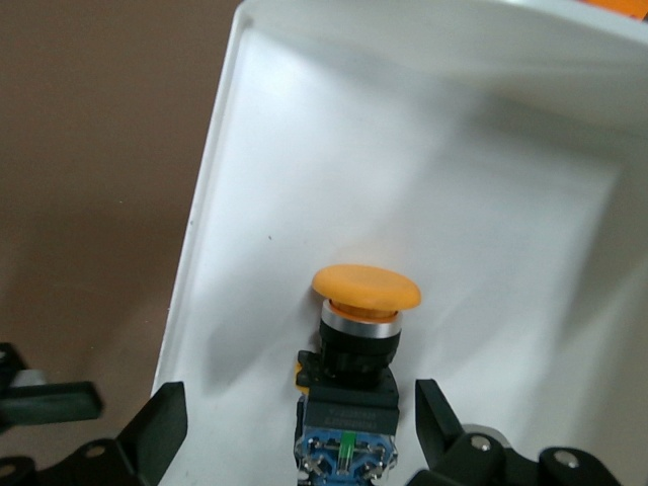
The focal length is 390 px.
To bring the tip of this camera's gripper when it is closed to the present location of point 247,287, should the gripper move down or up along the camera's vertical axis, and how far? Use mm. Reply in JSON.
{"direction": "up", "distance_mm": 43}

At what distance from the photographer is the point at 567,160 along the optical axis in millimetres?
153

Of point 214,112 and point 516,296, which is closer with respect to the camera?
point 214,112

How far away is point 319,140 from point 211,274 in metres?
0.067

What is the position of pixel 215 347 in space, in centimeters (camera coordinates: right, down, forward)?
(-4.5, 4.2, 15.8)

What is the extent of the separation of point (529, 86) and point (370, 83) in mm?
56

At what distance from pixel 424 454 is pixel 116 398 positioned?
361mm

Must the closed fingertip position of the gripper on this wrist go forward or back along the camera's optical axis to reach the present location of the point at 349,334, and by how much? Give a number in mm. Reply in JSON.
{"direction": "back", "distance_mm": 30}

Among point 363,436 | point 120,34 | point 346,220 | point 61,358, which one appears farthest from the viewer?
point 61,358

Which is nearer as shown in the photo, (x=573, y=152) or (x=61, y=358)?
(x=573, y=152)

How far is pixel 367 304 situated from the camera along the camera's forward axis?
0.445 feet

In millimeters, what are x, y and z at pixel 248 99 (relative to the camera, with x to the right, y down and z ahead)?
(-29, -54, 145)

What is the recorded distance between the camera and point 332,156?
151mm

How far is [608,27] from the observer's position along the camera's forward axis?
94 millimetres

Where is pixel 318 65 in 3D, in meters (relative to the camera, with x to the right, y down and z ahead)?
(-0.003, -0.067, 0.146)

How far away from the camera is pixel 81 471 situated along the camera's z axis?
96mm

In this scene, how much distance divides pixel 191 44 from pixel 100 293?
0.244 metres

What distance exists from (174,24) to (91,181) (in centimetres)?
15.8

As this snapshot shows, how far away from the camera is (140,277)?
1.214 feet

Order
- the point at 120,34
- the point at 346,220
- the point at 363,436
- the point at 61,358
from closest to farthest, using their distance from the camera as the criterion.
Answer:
the point at 363,436, the point at 346,220, the point at 120,34, the point at 61,358

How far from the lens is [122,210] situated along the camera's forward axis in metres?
0.360

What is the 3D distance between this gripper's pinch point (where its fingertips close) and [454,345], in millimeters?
67

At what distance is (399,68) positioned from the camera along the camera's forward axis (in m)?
0.147

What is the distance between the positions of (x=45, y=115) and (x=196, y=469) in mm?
336

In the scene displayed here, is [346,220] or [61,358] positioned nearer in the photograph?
[346,220]

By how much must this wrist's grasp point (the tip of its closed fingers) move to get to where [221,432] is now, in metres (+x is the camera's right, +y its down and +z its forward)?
(-0.034, 0.020, 0.002)

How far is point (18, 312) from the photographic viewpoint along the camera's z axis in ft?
1.207
